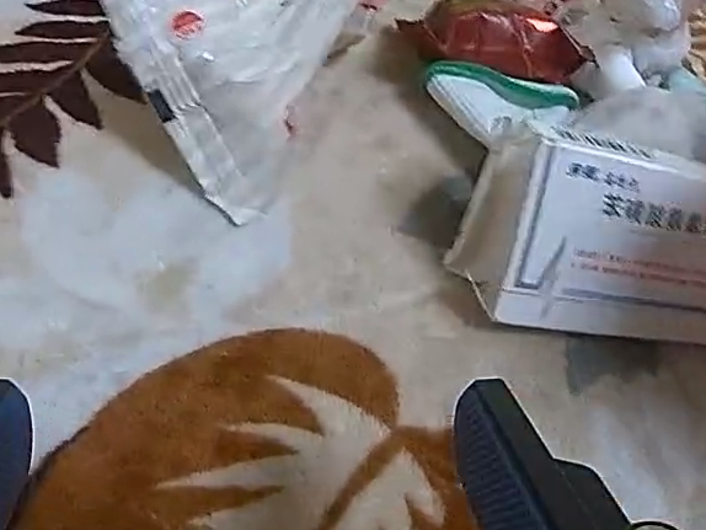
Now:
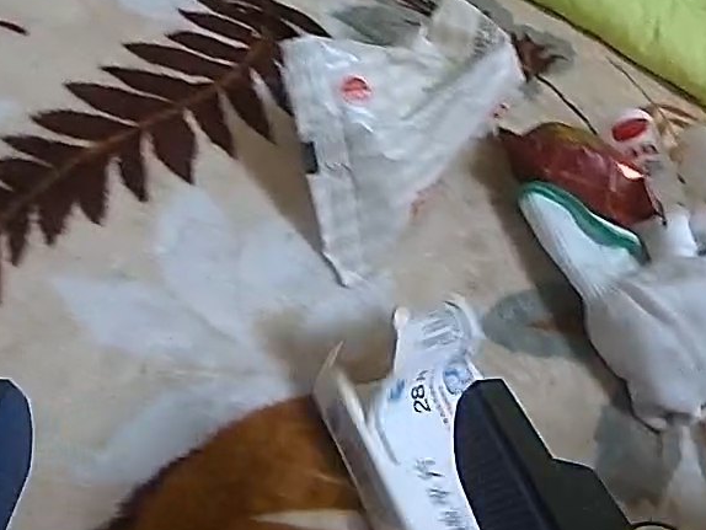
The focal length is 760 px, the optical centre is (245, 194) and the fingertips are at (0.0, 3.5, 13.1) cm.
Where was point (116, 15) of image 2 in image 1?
out of view
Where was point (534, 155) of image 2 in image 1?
[429, 36]
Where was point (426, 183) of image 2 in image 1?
[293, 96]
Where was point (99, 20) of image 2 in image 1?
out of view
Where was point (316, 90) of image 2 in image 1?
[146, 37]
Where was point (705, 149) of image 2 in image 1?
out of view
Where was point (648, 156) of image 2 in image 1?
[569, 5]
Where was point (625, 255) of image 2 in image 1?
[564, 112]
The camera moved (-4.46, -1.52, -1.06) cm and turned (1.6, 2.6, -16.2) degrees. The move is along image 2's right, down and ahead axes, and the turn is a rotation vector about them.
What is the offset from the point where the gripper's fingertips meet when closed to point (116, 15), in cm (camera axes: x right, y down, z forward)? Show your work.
Match in image 1: out of view, so can't triangulate
Depth by eye ≈ 24.4 cm
Right of the camera ≈ -4.3 cm
Down from the camera ≈ -5.9 cm
From the fingertips = (right, down, depth) - fingertips = (-4.3, -5.9, 24.4) - (0.0, 3.5, 13.1) = (-4.3, -9.4, 11.3) cm
Would the fingertips close on that exact spot? no
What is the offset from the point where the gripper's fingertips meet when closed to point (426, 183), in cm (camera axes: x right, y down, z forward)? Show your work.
Match in image 1: (293, 96)
Lens distortion: small
With the camera's turn undone = (293, 96) rotated by (-1.6, -2.6, 16.2) degrees = (281, 130)
Parallax in x = 281 - 426 = -145 px
Pixels from centre = 281 - 245 = 36 px
Depth = (focal length * move right - pixels from centre * move ahead) / parallax = (760 * (-4.46) - 36 * (-1.06)) / (-145) = (-3389.6 - (-38.16)) / (-145) = -3351.44 / (-145) = 23.1 cm
Right of the camera = (x - centre x) * depth / focal length = (426 - 245) * 23.1 / 760 = 5.5 cm
Down from the camera = (y - centre y) * depth / focal length = (183 - 194) * 23.1 / 760 = -0.3 cm
From the fingertips = (right, down, depth) - fingertips = (5.5, -0.3, 23.1) - (0.0, 3.5, 13.1) = (5.5, -3.8, 10.0) cm
Would the fingertips close on that exact spot? no
